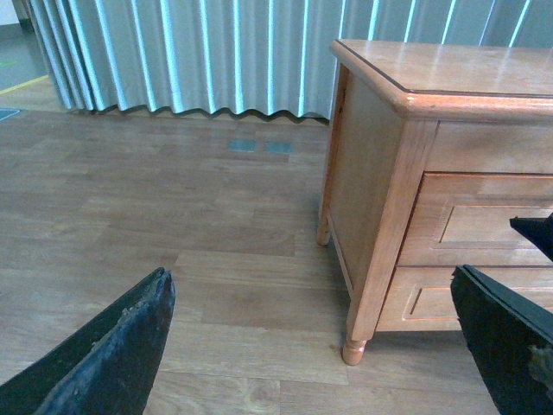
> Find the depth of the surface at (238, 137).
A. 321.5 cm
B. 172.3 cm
B
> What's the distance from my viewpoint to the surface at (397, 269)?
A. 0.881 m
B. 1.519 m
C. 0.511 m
C
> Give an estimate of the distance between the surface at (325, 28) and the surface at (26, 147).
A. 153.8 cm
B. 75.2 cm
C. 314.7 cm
A
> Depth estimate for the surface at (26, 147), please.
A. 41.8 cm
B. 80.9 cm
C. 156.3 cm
C
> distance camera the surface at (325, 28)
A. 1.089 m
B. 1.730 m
B
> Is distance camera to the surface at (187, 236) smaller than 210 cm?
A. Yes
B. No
A
